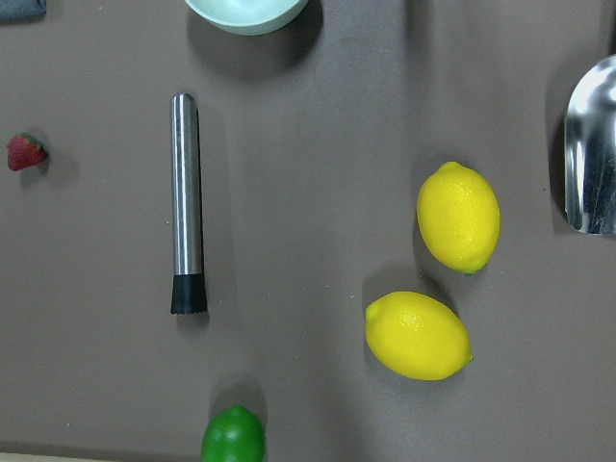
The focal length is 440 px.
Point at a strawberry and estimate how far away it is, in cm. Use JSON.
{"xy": [25, 152], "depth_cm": 42.2}
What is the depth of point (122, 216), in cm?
43.5
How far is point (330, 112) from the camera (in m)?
0.42
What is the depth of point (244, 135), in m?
0.43
